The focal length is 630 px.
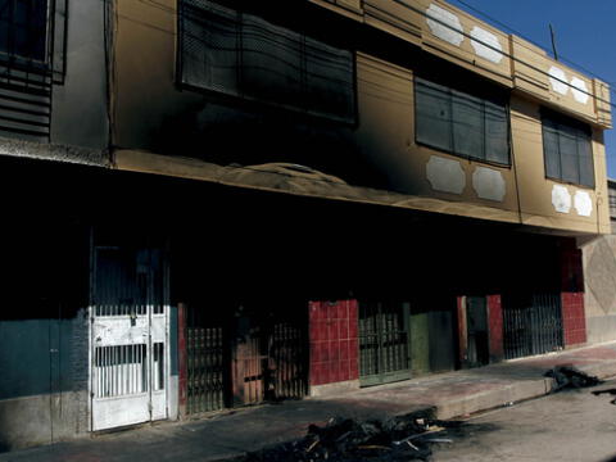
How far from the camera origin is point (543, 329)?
15926mm

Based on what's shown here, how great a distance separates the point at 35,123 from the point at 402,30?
6.92m

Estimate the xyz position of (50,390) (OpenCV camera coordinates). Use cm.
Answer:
(-297, 185, 751)

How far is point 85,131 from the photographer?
24.3 ft

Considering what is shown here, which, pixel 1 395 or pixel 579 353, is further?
pixel 579 353

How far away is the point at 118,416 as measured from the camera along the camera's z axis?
26.6 feet

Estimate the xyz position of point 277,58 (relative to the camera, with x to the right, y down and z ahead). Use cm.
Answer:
(-45, -263, 969)

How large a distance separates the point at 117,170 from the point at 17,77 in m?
1.41

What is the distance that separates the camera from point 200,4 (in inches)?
347

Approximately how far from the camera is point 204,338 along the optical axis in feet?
30.1

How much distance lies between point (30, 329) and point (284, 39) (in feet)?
18.1

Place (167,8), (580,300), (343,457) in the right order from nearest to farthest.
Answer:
(343,457), (167,8), (580,300)

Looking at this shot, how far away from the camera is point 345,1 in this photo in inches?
412

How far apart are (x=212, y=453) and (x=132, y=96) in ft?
14.1

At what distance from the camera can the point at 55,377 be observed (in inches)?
298

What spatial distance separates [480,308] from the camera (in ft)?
46.3

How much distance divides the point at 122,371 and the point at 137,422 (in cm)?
70

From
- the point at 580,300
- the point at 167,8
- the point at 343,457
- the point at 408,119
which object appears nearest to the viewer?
the point at 343,457

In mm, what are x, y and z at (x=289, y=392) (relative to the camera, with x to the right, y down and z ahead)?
(-292, 2567, 10123)

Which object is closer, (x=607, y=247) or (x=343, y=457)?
(x=343, y=457)

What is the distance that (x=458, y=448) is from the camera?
6.97 meters

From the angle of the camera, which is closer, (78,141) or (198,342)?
(78,141)

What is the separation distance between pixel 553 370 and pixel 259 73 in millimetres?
7745
